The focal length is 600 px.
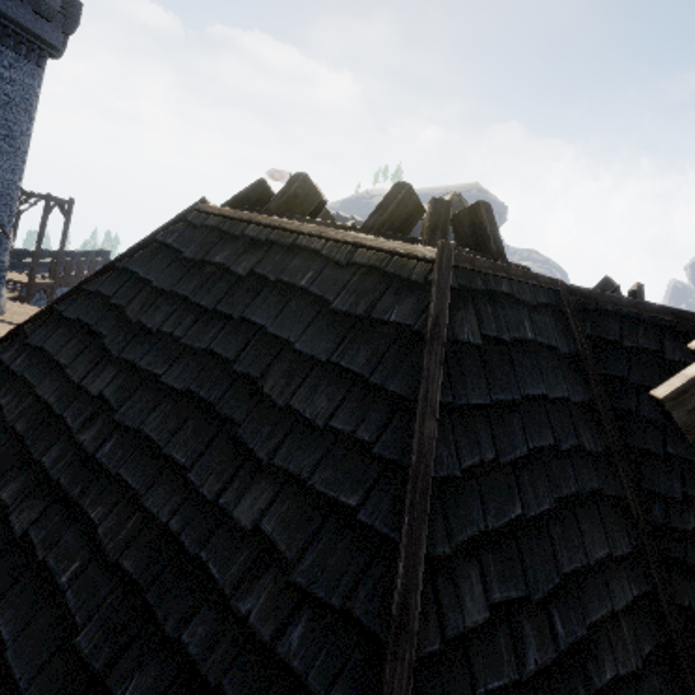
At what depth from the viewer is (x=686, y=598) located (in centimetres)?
390

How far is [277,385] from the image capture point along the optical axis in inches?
137

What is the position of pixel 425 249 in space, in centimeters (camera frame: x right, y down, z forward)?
(47, -59, 350)

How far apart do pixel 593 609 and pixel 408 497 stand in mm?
1455

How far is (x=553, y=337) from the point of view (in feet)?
13.2

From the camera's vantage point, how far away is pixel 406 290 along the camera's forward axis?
3.42 meters

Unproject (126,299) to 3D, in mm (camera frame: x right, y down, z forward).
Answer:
(-1842, -421, 5034)

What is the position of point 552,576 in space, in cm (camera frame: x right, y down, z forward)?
(103, 112, 313)

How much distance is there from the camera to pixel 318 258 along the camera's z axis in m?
4.04

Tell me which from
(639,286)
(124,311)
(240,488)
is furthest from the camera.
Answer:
(639,286)

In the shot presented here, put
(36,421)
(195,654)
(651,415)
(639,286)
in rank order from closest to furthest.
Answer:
(195,654), (651,415), (36,421), (639,286)

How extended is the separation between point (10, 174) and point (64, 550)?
3237 centimetres

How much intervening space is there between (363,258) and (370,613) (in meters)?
2.06

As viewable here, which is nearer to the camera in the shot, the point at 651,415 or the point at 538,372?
the point at 538,372

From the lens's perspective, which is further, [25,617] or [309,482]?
[25,617]

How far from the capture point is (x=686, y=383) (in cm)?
320

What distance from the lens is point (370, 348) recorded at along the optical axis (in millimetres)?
3289

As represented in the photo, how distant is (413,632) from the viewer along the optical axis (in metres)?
2.33

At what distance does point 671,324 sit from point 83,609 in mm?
4235

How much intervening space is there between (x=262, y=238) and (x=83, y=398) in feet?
5.71

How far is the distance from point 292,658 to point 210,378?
5.89ft

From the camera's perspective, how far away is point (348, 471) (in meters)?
2.89

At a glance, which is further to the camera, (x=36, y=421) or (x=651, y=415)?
(x=36, y=421)
